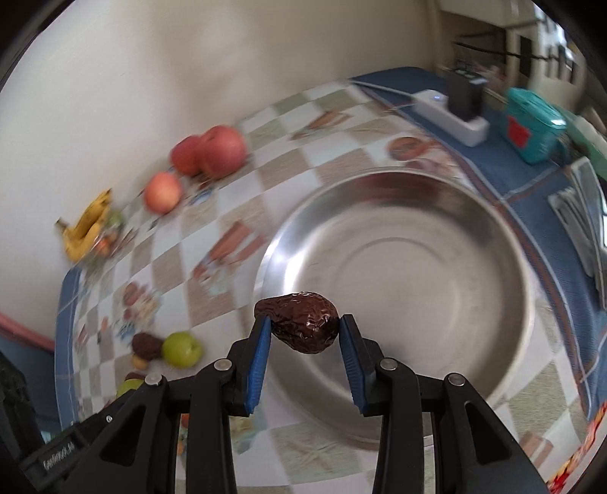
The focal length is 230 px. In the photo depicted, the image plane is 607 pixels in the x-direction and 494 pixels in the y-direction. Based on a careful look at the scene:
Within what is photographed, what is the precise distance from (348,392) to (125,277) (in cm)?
38.3

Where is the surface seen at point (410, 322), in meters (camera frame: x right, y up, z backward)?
(0.088, -0.050, -0.171)

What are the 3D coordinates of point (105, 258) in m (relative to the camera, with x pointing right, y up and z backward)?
(-0.449, 0.007, -0.389)

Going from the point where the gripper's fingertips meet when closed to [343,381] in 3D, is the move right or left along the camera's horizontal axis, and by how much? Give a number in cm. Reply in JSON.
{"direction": "right", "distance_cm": 3.2}

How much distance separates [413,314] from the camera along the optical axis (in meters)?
0.173

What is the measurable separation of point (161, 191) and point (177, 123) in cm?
17.9

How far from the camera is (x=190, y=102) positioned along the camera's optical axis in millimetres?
337

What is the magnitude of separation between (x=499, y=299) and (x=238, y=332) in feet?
0.798

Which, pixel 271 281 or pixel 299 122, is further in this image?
pixel 299 122

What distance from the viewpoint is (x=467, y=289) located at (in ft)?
0.536

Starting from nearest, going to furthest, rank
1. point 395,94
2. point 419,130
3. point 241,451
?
point 241,451 → point 419,130 → point 395,94

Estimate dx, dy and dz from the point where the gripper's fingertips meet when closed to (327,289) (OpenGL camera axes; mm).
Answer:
(21, 11, -77)

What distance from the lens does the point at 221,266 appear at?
0.253 metres

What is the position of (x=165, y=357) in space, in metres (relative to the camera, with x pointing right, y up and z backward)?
(-0.143, -0.101, -0.198)

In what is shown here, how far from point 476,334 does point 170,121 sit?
0.571 metres

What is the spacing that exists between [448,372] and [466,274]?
85 millimetres

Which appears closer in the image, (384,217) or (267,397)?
(267,397)

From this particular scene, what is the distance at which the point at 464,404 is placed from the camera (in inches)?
1.98

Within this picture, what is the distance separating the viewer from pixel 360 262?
20.7 centimetres

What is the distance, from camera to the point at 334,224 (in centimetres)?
22.4

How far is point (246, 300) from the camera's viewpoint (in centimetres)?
22.7

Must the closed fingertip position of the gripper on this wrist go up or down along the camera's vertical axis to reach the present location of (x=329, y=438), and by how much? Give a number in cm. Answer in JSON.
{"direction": "down", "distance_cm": 10.8}

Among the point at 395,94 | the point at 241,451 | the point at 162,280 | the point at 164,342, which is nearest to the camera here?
the point at 241,451

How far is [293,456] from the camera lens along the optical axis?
14.8 centimetres

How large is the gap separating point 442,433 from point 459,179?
24.1 centimetres

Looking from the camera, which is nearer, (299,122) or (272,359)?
(272,359)

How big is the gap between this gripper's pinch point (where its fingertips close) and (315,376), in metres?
0.073
